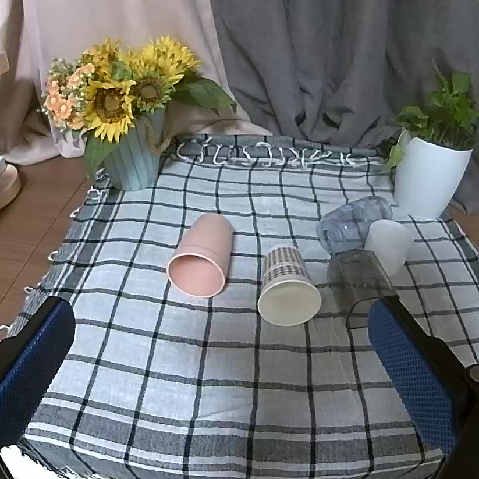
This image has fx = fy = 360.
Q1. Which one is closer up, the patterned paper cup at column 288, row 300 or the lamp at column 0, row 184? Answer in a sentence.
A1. The patterned paper cup is closer to the camera.

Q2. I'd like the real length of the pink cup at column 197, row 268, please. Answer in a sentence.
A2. I'd put the pink cup at column 197, row 268 at 4.6 inches.

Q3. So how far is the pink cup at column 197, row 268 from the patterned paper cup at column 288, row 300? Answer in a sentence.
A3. It comes to 4.9 inches.

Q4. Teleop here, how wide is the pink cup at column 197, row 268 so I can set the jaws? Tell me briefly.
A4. About 2.7 inches, judging by the image.

